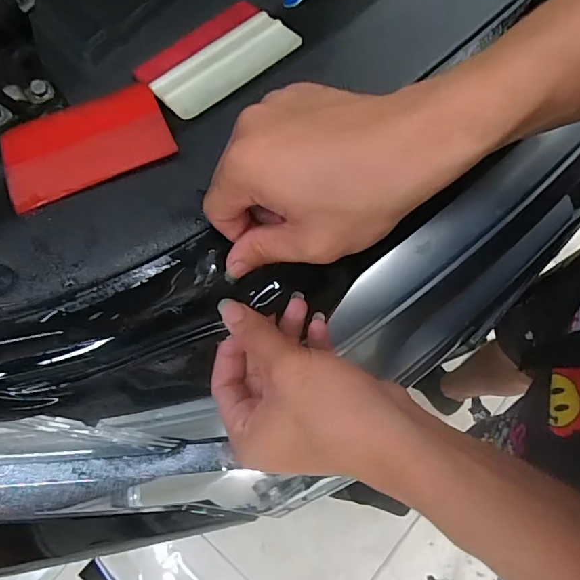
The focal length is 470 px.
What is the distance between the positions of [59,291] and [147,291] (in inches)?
1.94

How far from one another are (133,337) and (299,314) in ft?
0.332

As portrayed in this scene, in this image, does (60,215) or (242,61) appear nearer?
(60,215)

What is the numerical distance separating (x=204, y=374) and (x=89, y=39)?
0.811 ft

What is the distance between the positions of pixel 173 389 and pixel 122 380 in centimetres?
3.5

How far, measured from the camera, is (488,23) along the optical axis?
332 mm

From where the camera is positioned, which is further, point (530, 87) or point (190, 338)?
point (190, 338)

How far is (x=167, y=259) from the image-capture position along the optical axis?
286 mm

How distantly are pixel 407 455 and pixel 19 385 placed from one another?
0.224 m

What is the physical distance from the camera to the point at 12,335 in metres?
0.272

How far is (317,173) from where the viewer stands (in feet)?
0.715

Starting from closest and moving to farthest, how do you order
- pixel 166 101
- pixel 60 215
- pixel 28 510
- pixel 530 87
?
pixel 530 87, pixel 60 215, pixel 166 101, pixel 28 510

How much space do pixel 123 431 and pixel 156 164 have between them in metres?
0.189

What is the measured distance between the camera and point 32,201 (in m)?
0.280

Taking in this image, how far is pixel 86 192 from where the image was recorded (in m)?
0.282

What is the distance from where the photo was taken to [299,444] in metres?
0.240

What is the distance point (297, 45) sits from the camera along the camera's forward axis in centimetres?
32.3

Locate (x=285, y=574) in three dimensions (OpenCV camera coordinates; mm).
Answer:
(-11, 726, 1189)

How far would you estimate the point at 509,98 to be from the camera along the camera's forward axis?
0.709 feet

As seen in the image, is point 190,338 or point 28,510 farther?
point 28,510

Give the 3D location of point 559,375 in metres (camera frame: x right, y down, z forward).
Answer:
(0.276, 0.087, 0.481)

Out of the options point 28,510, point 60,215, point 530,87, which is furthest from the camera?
point 28,510

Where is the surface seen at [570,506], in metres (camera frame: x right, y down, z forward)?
(0.139, 0.107, 0.231)
